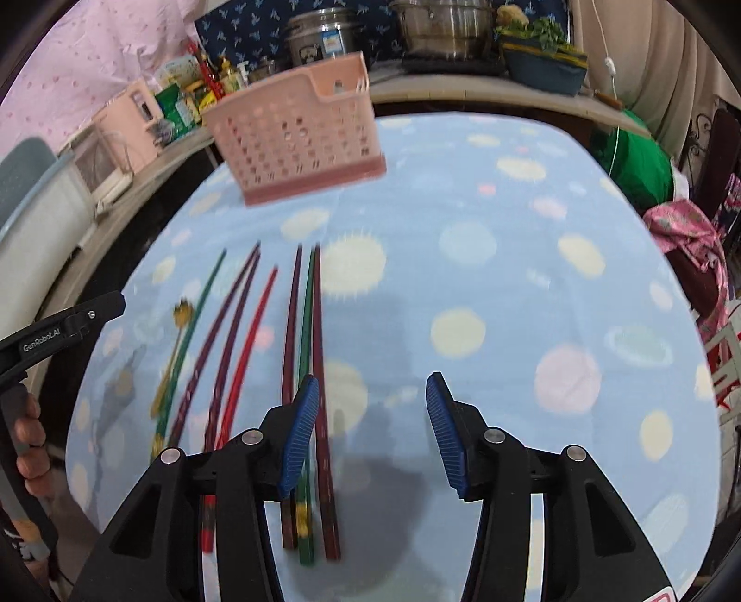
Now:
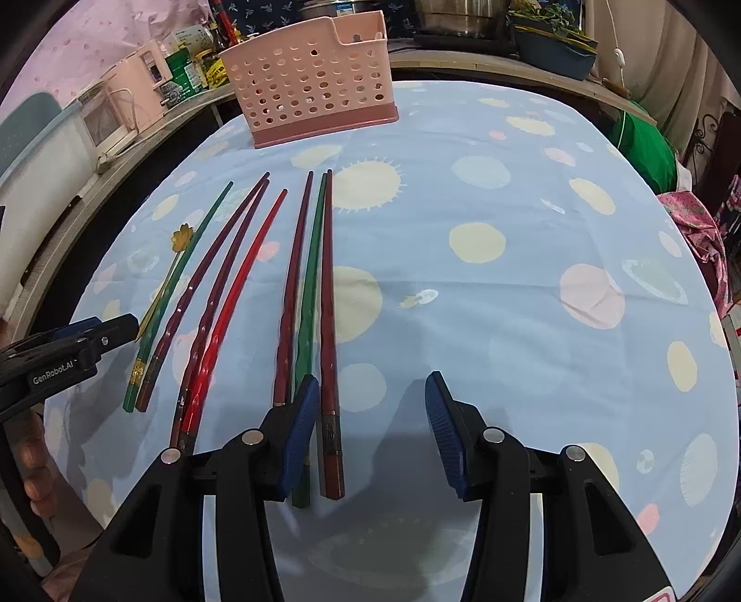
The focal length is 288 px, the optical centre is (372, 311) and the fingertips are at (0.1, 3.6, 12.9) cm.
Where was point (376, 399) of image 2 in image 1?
[364, 484]
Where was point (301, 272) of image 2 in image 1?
[295, 366]
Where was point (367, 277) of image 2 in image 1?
[355, 372]
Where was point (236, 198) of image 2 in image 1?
[231, 272]
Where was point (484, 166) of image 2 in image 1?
[470, 236]
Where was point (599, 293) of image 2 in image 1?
[575, 378]
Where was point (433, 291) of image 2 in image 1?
[414, 388]
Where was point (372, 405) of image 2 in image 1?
[361, 488]
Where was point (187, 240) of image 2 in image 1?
[188, 318]
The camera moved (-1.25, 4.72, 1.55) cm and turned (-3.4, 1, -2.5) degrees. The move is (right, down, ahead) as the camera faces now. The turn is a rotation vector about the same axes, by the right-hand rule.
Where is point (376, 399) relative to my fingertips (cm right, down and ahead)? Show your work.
Match in image 1: (364, 484)
Lens distortion: too large to triangulate
Depth by eye ≈ 12.6 cm
Right of the camera ≈ 0.2 cm
Down from the camera ≈ 4.0 cm
Offset = (right, down, depth) - fingertips = (0.2, 4.0, 12.6) - (0.1, 3.6, 12.9) = (0.1, 0.4, -0.3) cm
Between the fingers? yes
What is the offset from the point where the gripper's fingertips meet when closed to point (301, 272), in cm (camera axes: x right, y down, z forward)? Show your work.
Match in image 1: (295, 366)
Lens distortion: small
Corrected for the turn = (295, 366) rotated by (3.4, -1, 2.5) degrees = (288, 345)
Disparity in y = 345 - 272 = 73 px
Pixels from centre = 345 - 311 = 34 px
Depth = (focal length · move down - pixels from centre · move ahead) / disparity = (288 · 4.72 - 34 · 1.55) / 73 = (1359.36 - 52.7) / 73 = 1306.66 / 73 = 17.9 cm
Right of the camera ≈ -4.6 cm
Down from the camera ≈ -2.5 cm
Offset = (right, down, depth) - fingertips = (-4.6, -2.5, 17.9) - (0.1, 3.6, 12.9) = (-4.7, -6.1, 5.0) cm
Between the fingers? no
